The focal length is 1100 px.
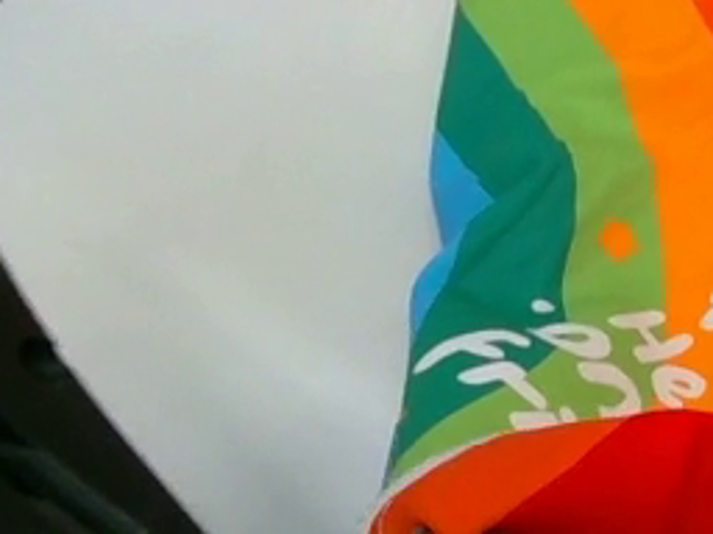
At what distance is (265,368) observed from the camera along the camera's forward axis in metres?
0.455

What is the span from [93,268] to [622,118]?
0.269m

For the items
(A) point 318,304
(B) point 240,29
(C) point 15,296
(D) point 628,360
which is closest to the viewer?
(C) point 15,296

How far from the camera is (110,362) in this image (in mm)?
498

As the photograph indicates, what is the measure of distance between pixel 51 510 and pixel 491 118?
275mm

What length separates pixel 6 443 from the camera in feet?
0.528

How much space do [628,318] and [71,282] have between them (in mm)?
288

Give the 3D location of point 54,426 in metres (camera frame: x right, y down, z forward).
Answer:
(-0.044, 0.024, 0.165)

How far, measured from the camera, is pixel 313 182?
48.6cm

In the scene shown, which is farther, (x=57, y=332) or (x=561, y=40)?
(x=57, y=332)

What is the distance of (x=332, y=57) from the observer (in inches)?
20.21

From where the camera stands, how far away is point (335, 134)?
19.37 inches

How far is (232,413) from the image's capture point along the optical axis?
17.85 inches

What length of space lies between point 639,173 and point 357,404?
140mm

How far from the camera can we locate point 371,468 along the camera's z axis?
410 millimetres

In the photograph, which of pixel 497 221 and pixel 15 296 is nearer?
pixel 15 296

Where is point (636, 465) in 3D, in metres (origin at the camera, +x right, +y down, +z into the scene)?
(0.041, 0.029, 0.156)

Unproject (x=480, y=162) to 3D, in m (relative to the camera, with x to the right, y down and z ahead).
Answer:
(0.047, -0.038, 0.412)

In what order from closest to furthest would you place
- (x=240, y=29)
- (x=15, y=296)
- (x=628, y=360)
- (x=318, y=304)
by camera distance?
(x=15, y=296)
(x=628, y=360)
(x=318, y=304)
(x=240, y=29)

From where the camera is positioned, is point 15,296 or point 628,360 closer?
point 15,296

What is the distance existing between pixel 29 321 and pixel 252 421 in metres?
0.279

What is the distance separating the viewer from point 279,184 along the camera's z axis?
0.496 metres

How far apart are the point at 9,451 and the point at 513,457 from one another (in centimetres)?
7.2
